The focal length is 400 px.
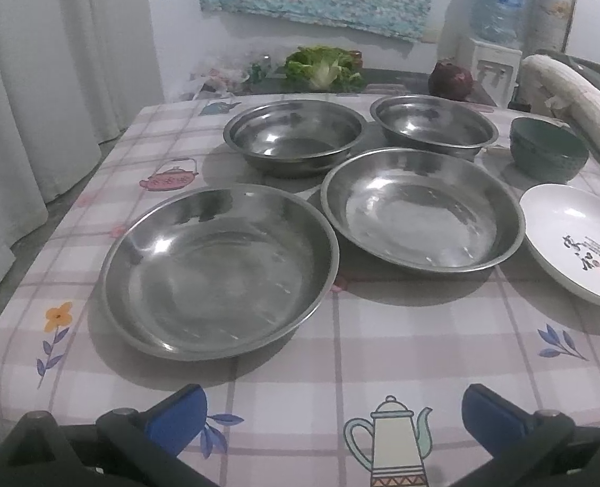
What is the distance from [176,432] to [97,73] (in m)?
1.823

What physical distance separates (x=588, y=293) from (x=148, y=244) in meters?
0.396

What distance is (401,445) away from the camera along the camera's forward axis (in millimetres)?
221

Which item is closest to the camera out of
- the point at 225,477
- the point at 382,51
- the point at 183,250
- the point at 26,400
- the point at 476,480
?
the point at 476,480

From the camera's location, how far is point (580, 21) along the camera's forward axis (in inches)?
59.93

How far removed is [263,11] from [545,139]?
1.878 meters

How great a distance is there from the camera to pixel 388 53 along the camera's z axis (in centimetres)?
201.6

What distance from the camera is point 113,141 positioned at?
5.543ft

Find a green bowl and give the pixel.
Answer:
(549, 149)

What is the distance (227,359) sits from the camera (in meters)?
0.275

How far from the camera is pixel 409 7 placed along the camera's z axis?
5.927ft

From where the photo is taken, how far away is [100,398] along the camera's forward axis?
25.0 centimetres

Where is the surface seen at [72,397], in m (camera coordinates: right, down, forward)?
(-0.177, 0.110, 0.249)

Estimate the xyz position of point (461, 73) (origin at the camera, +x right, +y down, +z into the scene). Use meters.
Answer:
(0.327, -0.368, 0.729)

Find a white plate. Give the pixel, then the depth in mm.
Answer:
(594, 247), 342 mm

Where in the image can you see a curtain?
(13, 93)

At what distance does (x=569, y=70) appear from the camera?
0.698 meters

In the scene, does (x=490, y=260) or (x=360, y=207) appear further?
(x=360, y=207)

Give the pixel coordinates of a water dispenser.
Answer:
(493,29)

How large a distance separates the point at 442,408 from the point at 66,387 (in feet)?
0.924

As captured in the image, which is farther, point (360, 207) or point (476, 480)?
point (360, 207)
